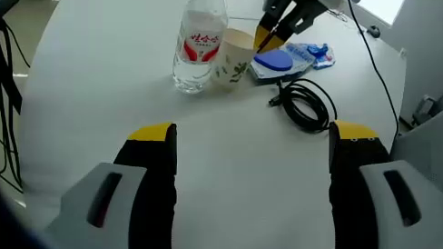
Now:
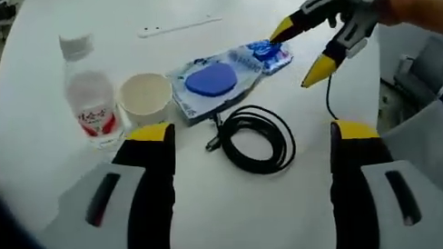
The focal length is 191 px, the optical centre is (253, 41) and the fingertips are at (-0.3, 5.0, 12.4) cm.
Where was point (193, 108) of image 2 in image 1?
[261, 73]
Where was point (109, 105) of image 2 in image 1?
[220, 35]
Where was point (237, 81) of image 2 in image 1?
[293, 65]
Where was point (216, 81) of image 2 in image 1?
[277, 60]
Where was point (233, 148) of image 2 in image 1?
[292, 105]
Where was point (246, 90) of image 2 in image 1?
[300, 72]
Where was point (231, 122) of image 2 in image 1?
[288, 89]
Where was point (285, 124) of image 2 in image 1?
[330, 98]
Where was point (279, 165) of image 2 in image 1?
[323, 127]
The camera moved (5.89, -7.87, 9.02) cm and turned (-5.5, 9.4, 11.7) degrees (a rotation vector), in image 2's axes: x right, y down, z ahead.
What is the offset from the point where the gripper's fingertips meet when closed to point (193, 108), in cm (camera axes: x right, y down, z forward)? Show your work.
Match in image 1: (261, 73)
Lens distortion: too large to triangulate
Estimated depth: about 28.3 cm
Right of the camera: about -9.5 cm
Down from the camera: about 10.8 cm
From the fingertips = (right, down, depth) - fingertips = (-9.5, 10.8, 28.3) - (-0.3, 5.0, 12.4) = (-9.2, 5.8, 15.9) cm
If I closed now, would that point be between the fingertips? no
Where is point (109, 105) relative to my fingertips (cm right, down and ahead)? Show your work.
Match in image 1: (220, 35)
Lens distortion: too large to triangulate
Estimated depth: about 14.1 cm
Right of the camera: about -14.2 cm
Down from the camera: about 6.4 cm
From the fingertips = (right, down, depth) - fingertips = (-14.2, 6.4, 14.1) - (-0.3, 5.0, 12.4) = (-13.9, 1.4, 1.7) cm
If I closed now, would that point be between the fingertips? no
